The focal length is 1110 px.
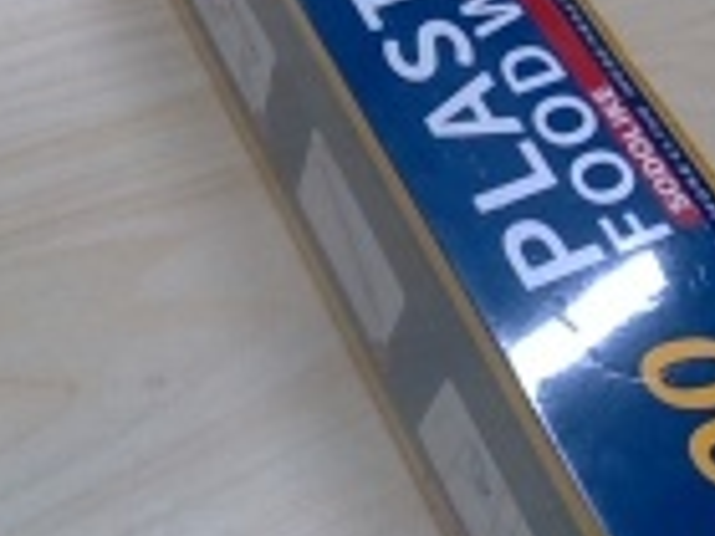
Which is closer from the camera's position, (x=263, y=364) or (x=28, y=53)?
(x=263, y=364)

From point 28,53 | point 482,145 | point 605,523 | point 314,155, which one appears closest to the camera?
point 605,523

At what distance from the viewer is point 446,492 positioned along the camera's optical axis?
188 millimetres

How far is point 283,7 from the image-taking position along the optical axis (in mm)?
187

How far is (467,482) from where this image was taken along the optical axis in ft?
0.587

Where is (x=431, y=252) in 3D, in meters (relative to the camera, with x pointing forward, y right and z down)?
(0.165, 0.011, -0.002)

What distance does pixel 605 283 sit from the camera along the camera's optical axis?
16.2 cm

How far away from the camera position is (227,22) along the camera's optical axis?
0.216m

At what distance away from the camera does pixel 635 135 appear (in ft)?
0.575

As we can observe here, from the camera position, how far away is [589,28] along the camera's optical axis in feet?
0.615

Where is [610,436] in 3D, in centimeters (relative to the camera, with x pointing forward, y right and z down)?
(15.1, 3.4, 2.3)

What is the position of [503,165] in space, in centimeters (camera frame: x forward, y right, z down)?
(17.0, 2.2, -1.5)

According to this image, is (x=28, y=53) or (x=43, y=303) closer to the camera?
(x=43, y=303)

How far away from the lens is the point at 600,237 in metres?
0.165

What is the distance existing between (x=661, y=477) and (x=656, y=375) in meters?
0.015

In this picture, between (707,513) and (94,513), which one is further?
(94,513)

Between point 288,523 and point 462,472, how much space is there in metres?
0.032

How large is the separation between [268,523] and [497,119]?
0.077 m

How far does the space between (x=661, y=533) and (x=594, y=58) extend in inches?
3.07

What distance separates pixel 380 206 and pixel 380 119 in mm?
14

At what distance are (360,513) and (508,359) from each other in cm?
5.2

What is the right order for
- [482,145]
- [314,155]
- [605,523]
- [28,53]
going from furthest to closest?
[28,53] > [314,155] > [482,145] > [605,523]

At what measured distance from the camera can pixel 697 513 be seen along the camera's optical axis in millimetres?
147
